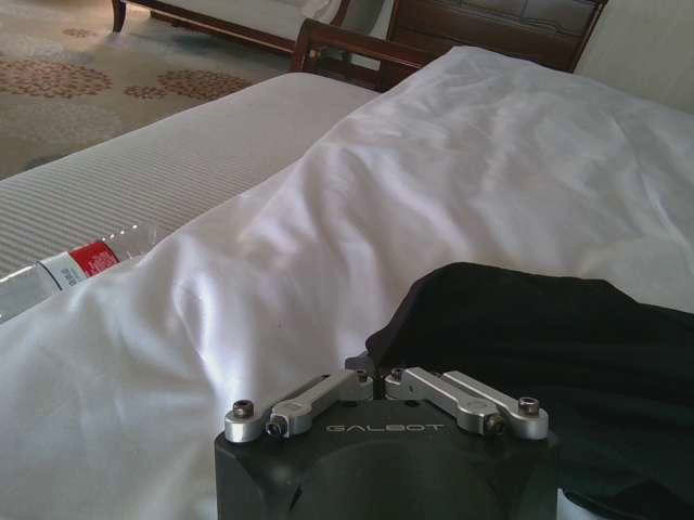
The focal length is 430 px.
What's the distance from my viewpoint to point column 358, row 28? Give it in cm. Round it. 263 centimetres
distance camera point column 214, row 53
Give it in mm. 2975 millimetres
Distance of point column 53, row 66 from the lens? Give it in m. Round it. 2.17 metres
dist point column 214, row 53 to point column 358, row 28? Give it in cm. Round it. 106 centimetres
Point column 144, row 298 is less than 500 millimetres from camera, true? yes
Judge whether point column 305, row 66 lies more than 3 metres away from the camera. no
